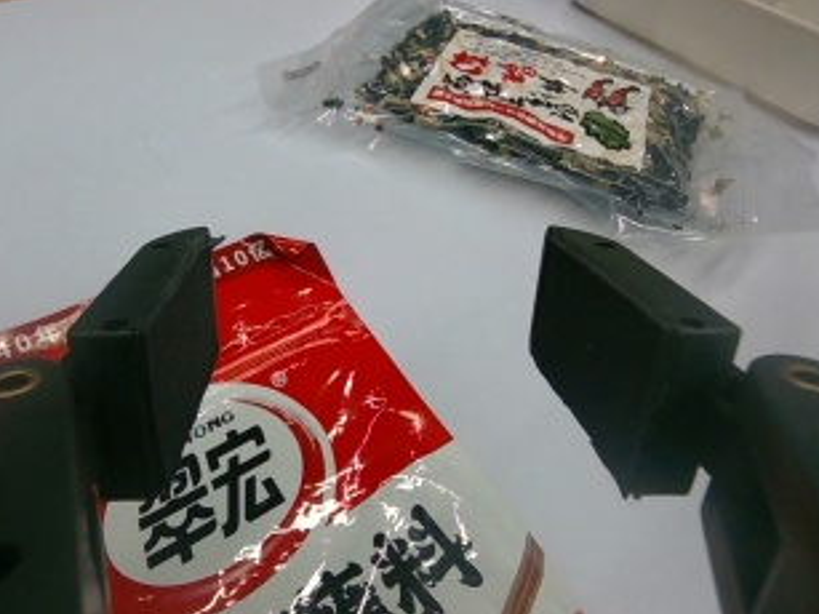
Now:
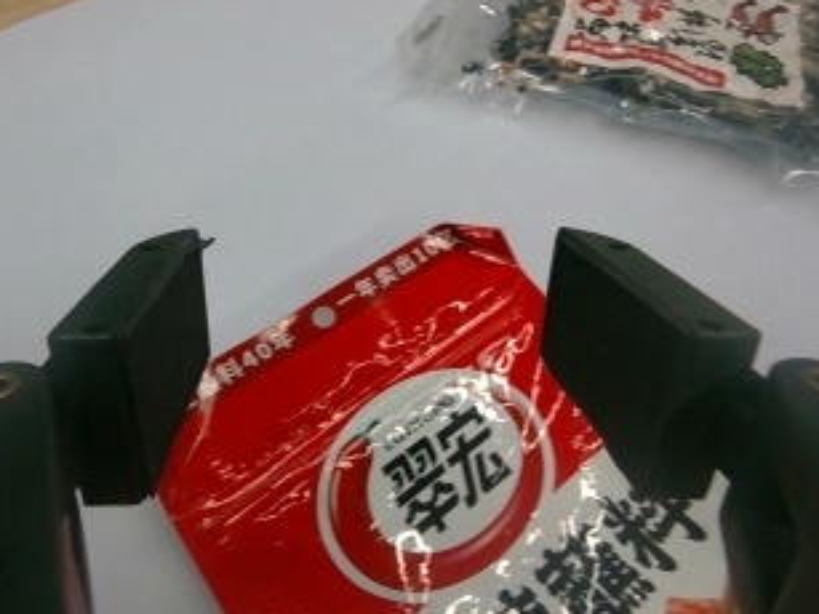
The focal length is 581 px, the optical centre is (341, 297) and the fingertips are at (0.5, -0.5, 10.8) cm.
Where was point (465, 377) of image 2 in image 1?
[255, 394]
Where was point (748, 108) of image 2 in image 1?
[590, 163]
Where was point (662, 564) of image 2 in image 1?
[427, 610]
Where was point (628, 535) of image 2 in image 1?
[396, 576]
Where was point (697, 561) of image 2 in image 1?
[466, 608]
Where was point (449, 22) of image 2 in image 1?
[325, 67]
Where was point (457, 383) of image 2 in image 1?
[245, 399]
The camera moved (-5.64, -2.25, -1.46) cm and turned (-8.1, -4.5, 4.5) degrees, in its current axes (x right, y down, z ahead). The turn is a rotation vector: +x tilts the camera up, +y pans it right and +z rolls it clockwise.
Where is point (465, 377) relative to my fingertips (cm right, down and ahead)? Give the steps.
Same point in image 1: (255, 394)
Lens distortion: small
Without the rotation = (255, 394) rotated by (8.1, 4.5, -4.5) degrees = (307, 315)
Parallax in x = 307 - 465 = -158 px
Pixels from centre = 307 - 341 = -34 px
Depth = (focal length * move right - pixels from centre * move ahead) / parallax = (581 * (-5.64) - (-34) * (-1.46)) / (-158) = (-3276.84 - 49.64) / (-158) = -3326.48 / (-158) = 21.1 cm
Right of the camera = (x - centre x) * depth / focal length = (465 - 341) * 21.1 / 581 = 4.5 cm
Down from the camera = (y - centre y) * depth / focal length = (377 - 297) * 21.1 / 581 = 2.9 cm
Offset = (right, down, depth) - fingertips = (4.5, 2.9, 21.1) - (0.5, -0.5, 10.8) = (4.0, 3.4, 10.3) cm
Between the fingers? no
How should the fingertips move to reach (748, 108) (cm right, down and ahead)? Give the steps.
Same point in image 1: (590, 163)
Lens distortion: small
Without the rotation = (590, 163) rotated by (8.1, 4.5, -4.5) degrees = (644, 43)
Parallax in x = 644 - 748 = -104 px
Pixels from centre = 644 - 341 = 303 px
Depth = (focal length * move right - pixels from centre * move ahead) / parallax = (581 * (-5.64) - 303 * (-1.46)) / (-104) = (-3276.84 - (-442.38)) / (-104) = -2834.46 / (-104) = 27.3 cm
Right of the camera ~ 19.3 cm
Down from the camera ~ -9.0 cm
Offset = (right, down, depth) - fingertips = (19.3, -9.0, 27.3) - (0.5, -0.5, 10.8) = (18.8, -8.5, 16.5) cm
Between the fingers? no
